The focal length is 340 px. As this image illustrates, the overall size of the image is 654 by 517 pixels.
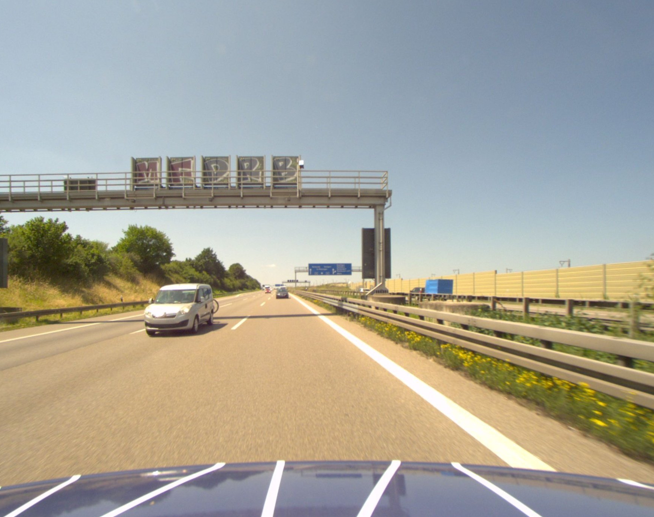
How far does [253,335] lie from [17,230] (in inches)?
1171

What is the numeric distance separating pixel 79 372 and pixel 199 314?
5678 mm

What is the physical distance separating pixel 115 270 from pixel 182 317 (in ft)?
123

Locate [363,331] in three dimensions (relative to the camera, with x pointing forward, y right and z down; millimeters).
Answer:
(11906, 1148, 2574)

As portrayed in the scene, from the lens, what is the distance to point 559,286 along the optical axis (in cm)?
3784

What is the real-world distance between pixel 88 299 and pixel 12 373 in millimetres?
25223

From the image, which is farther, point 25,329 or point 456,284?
point 456,284

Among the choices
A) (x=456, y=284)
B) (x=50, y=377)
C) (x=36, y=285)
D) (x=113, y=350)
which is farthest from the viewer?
(x=456, y=284)

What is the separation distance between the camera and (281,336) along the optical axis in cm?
1094

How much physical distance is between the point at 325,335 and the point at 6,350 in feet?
32.6

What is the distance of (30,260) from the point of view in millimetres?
24761

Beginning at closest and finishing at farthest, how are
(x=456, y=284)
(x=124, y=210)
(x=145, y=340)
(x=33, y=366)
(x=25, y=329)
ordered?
(x=33, y=366)
(x=145, y=340)
(x=25, y=329)
(x=124, y=210)
(x=456, y=284)

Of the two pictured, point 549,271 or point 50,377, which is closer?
point 50,377

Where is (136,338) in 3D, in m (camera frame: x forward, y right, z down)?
(11.03, -6.80, 2.80)

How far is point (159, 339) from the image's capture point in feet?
35.2

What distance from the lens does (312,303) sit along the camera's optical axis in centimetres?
3123

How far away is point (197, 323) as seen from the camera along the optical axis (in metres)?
11.7

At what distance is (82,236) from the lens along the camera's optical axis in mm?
38139

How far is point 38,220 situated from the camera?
26.0m

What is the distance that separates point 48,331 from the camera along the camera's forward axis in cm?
1355

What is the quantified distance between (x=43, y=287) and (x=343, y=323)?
24938 millimetres

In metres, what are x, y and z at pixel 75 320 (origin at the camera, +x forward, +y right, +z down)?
(18.17, -15.05, 3.67)
